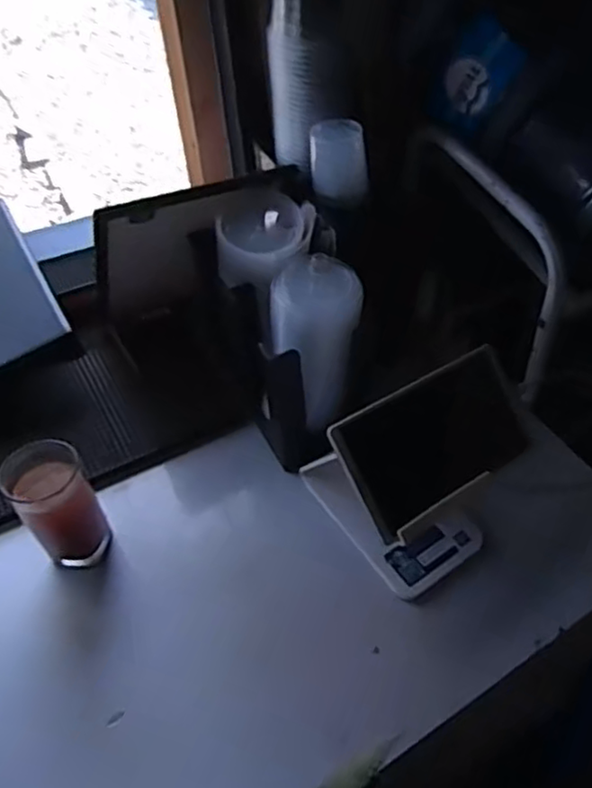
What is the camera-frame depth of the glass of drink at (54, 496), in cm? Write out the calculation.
Opposite edges: (20, 447), (98, 562)
True size across the line of sight ≈ 13.7 cm
Apparent size = √((98 - 20)² + (562 - 447)²) = 139 px
Focal length ≈ 650 px
Depth = focal length · true size / apparent size = 650 · 13.7 / 139 = 64.1 cm
